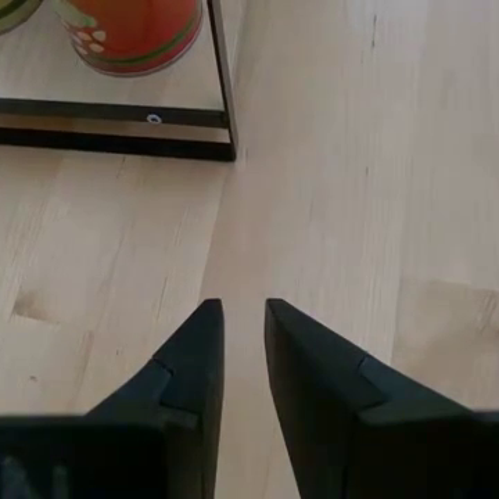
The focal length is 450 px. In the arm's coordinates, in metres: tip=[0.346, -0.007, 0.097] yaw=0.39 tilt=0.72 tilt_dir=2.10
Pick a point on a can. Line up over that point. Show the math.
Can: at (132, 35)
Going straight down, the gripper lands at: (257, 367)
Offset right in the image ≈ -0.046 m
Offset up in the image ≈ 0.130 m
Image right, in the arm's axes = (cos(yaw), sin(yaw)) = (cos(0.39), sin(0.39)) = (0.925, 0.380)
Image up, in the arm's axes = (-sin(yaw), cos(yaw)) = (-0.380, 0.925)
Move = offset right × image right + offset up × image up = -0.046 × (0.925, 0.380) + 0.130 × (-0.380, 0.925) = (-0.092, 0.103) m
Goal = tip + move = (0.346, -0.007) + (-0.092, 0.103) = (0.254, 0.096) m
Length of the move = √((-0.092)² + 0.103²) = 0.138 m
Already lined up (within 0.02 m)? 0.138 ≥ 0.02, so no
